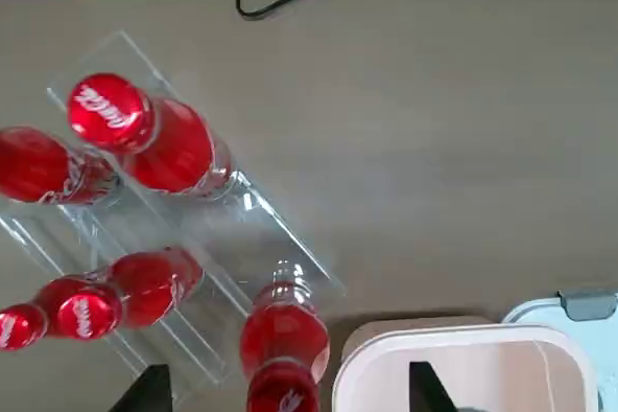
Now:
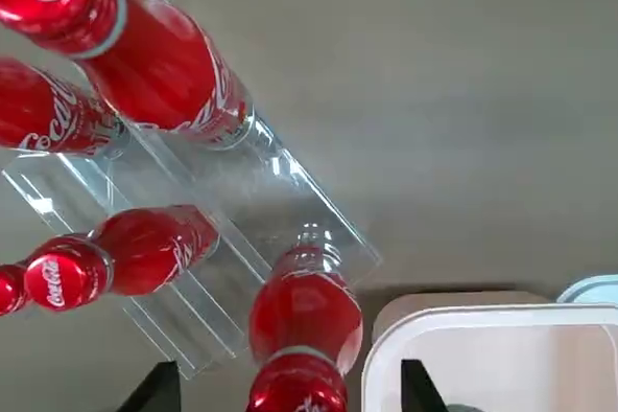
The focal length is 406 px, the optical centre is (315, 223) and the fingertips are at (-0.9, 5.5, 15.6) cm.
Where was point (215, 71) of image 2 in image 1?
[212, 147]
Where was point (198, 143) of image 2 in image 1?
[191, 197]
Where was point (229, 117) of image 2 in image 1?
[217, 176]
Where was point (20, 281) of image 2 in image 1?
[34, 318]
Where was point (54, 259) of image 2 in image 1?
[85, 298]
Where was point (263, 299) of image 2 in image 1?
[251, 325]
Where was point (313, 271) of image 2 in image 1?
[290, 302]
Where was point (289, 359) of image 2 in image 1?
[275, 365]
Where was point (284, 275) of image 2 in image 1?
[267, 306]
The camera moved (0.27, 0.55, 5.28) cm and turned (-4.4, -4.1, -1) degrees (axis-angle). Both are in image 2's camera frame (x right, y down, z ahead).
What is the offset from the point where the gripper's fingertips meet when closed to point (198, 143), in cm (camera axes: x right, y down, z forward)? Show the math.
Match in image 1: (191, 197)
Lens distortion: small
Corrected for the turn = (191, 197) rotated by (4.4, 4.1, 1) degrees = (222, 164)
Shift in x = 222 - 198 = 24 px
Pixels from centre = 222 - 315 = -93 px
Depth = (focal length * move right - pixels from centre * move ahead) / shift = (406 * 0.27 - (-93) * 5.28) / 24 = (109.62 - (-491.04)) / 24 = 600.66 / 24 = 25.0 cm
Right of the camera = (x - centre x) * depth / focal length = (198 - 315) * 25.0 / 406 = -7.2 cm
Down from the camera = (y - centre y) * depth / focal length = (143 - 223) * 25.0 / 406 = -4.9 cm
From the fingertips = (right, down, depth) - fingertips = (-7.2, -4.9, 25.0) - (-0.9, 5.5, 15.6) = (-6.3, -10.4, 9.4) cm
Would the fingertips close on that exact spot? no
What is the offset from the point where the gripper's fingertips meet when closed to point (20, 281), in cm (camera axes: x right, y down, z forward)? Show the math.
Match in image 1: (34, 318)
Lens distortion: small
Corrected for the turn = (34, 318) rotated by (4.4, 4.1, 1) degrees = (77, 278)
Shift in x = 77 - 20 = 57 px
Pixels from centre = 77 - 315 = -238 px
Depth = (focal length * move right - pixels from centre * move ahead) / shift = (406 * 0.27 - (-238) * 5.28) / 57 = (109.62 - (-1256.64)) / 57 = 1366.26 / 57 = 24.0 cm
Right of the camera: about -17.7 cm
Down from the camera: about 3.5 cm
From the fingertips = (right, down, depth) - fingertips = (-17.7, 3.5, 24.0) - (-0.9, 5.5, 15.6) = (-16.8, -2.0, 8.4) cm
Would the fingertips close on that exact spot? no
